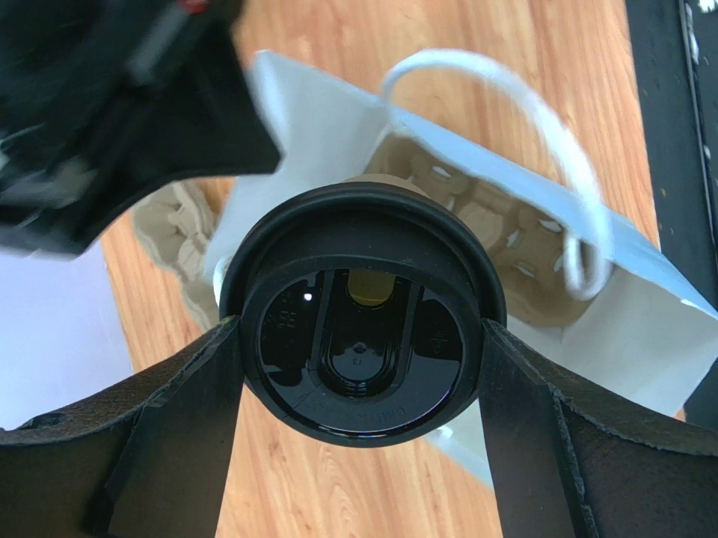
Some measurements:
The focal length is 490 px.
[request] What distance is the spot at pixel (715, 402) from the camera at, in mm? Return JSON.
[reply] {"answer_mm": 400}
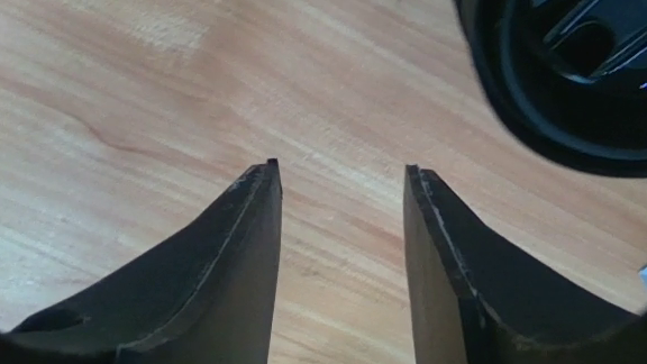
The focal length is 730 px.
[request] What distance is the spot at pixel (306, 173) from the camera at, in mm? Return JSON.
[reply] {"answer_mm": 250}
